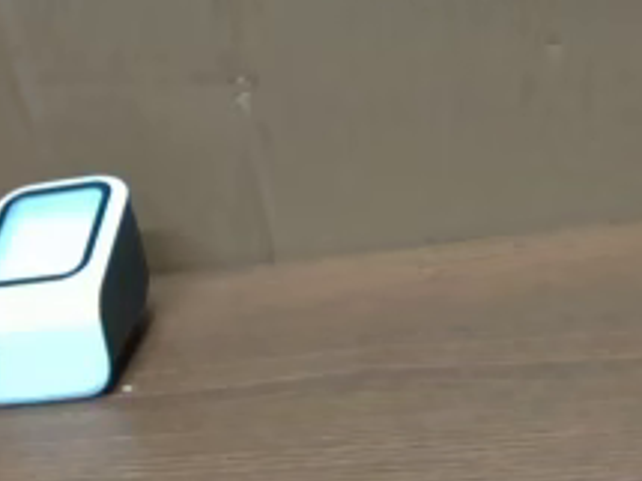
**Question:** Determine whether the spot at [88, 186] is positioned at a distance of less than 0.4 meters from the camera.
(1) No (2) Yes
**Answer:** 1

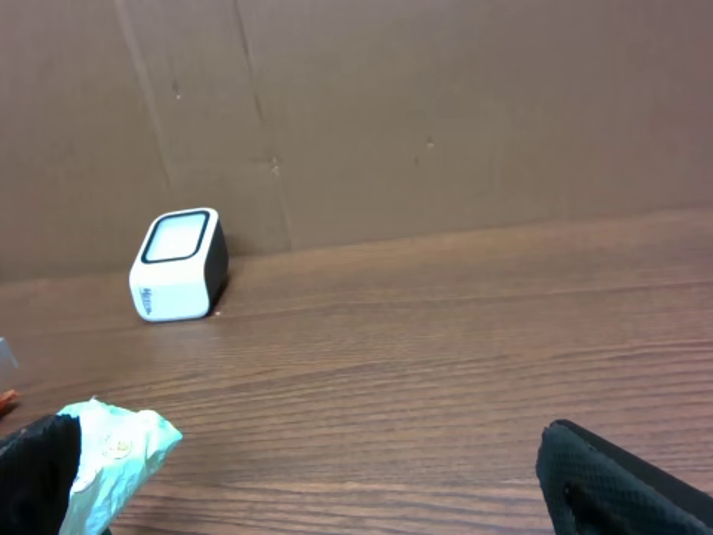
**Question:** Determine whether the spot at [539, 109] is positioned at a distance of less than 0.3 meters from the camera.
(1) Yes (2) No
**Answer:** 2

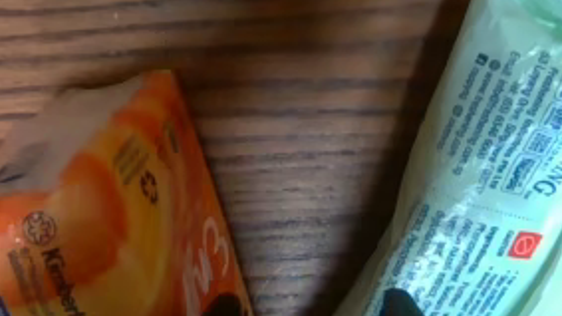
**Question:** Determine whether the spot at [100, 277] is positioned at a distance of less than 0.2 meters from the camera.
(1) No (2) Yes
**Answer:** 2

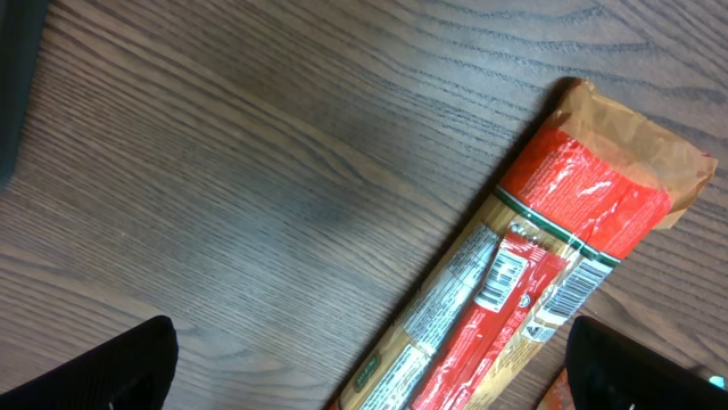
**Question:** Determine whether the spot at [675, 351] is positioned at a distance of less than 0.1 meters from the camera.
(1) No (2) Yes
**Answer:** 1

